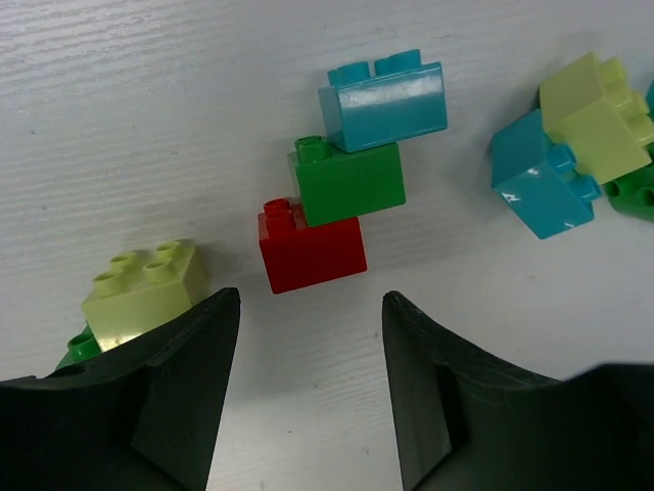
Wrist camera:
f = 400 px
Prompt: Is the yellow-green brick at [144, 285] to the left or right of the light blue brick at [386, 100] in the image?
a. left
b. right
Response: a.

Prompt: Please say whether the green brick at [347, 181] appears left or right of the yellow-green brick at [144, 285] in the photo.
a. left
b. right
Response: b.

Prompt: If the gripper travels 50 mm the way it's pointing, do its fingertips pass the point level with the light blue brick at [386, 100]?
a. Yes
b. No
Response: a.

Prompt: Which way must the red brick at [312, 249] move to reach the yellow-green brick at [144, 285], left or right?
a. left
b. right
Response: a.

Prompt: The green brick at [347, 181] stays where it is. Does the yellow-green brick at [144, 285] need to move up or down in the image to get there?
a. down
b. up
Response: b.

